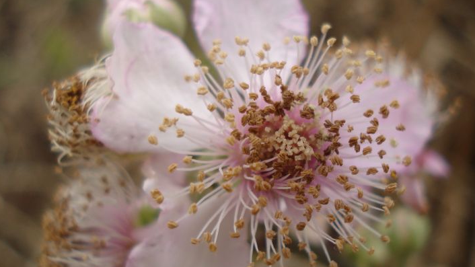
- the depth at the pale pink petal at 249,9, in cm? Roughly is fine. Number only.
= 6
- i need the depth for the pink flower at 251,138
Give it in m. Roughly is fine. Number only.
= 0.06
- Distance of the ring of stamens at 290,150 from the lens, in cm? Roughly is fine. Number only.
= 6
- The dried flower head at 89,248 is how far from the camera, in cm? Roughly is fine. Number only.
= 6
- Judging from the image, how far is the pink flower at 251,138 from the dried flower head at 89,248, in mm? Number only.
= 15
